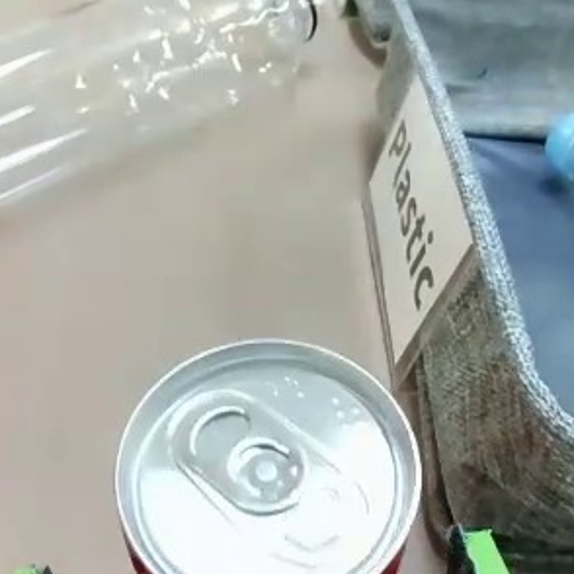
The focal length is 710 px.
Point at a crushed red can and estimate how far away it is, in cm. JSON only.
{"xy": [268, 477], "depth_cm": 11.7}
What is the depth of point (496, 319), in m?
0.180
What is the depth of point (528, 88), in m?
0.354
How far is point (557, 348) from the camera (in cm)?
27.3
